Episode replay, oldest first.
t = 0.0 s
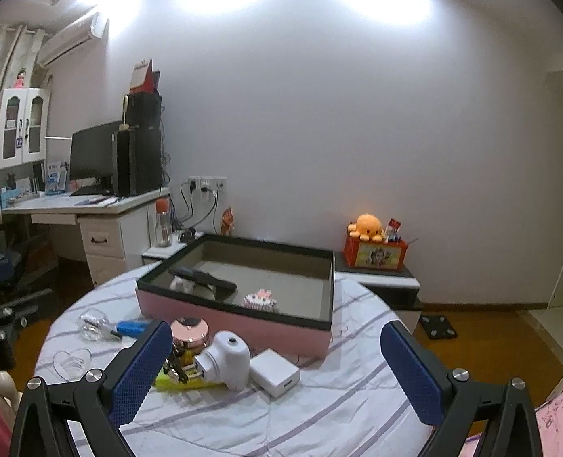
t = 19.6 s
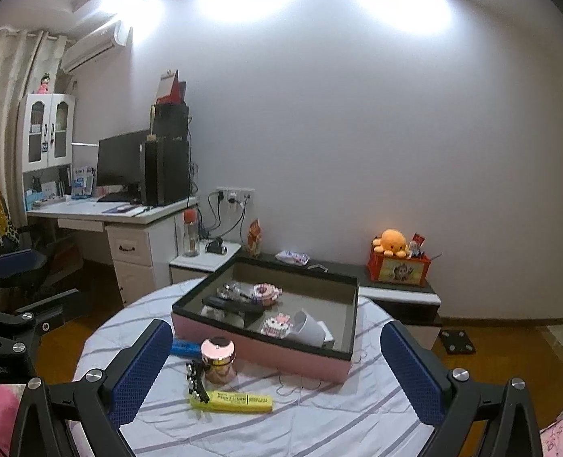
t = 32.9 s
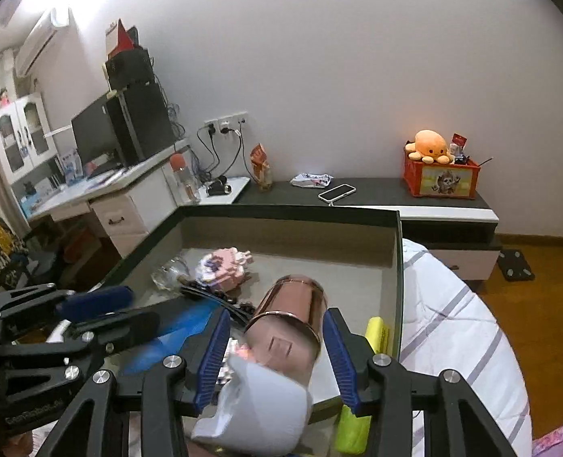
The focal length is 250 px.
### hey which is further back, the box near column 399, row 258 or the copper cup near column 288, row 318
box

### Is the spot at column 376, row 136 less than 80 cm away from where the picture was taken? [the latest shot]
nope

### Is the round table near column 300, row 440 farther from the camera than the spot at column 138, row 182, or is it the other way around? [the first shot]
spot at column 138, row 182

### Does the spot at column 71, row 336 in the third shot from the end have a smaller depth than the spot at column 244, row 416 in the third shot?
nope

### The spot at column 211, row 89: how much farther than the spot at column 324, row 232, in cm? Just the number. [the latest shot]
79.4

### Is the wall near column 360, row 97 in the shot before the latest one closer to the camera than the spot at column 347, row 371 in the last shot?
nope

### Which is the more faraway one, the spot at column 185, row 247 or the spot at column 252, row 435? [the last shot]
spot at column 185, row 247

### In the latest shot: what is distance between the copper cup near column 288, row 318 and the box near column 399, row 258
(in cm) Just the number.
10.8

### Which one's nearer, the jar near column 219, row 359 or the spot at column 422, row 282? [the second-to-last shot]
jar near column 219, row 359

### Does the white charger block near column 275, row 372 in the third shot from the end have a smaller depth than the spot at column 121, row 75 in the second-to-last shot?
yep

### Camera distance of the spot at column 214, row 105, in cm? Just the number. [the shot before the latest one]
134.4

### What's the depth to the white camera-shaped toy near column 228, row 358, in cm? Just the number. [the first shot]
21.1

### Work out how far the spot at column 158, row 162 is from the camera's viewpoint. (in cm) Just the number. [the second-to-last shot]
114.5

